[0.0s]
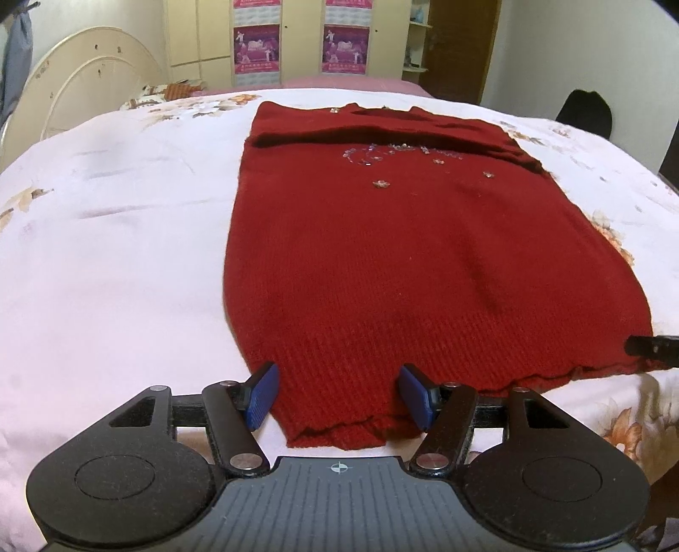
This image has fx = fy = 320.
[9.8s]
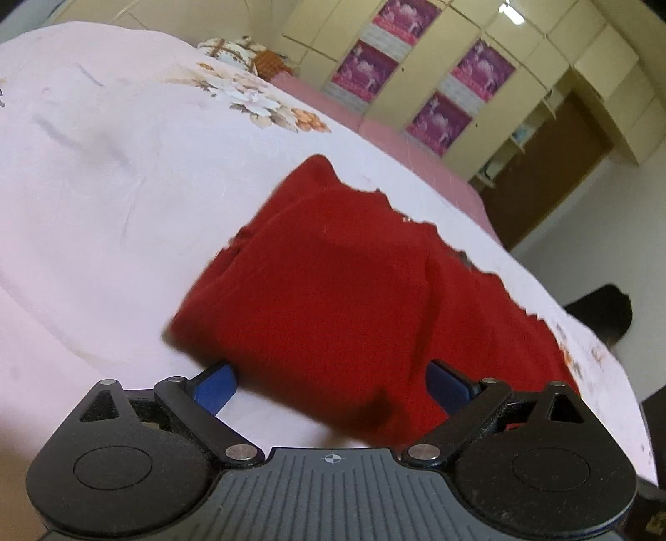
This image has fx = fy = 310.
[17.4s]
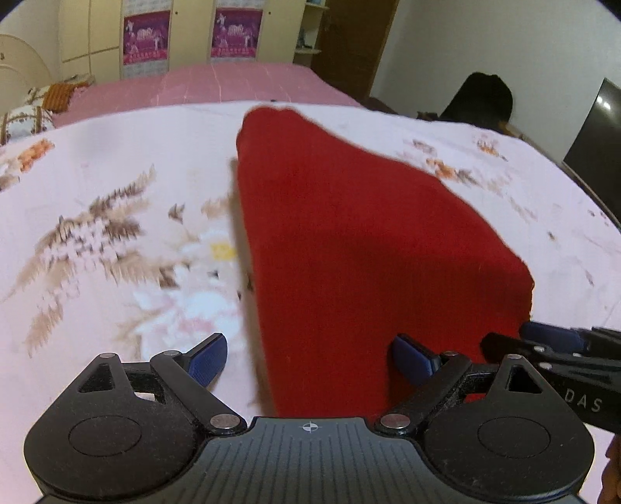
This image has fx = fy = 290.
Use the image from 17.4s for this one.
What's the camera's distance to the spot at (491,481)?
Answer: Approximately 35 mm
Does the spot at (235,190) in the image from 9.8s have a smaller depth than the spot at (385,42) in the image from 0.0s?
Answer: Yes
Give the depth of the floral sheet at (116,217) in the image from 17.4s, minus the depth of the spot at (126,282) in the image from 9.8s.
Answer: 71 mm
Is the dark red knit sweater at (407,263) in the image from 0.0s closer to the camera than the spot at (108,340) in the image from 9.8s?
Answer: No
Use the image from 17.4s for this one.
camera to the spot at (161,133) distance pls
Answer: Approximately 300 mm
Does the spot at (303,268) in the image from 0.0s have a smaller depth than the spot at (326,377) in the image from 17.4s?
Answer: No
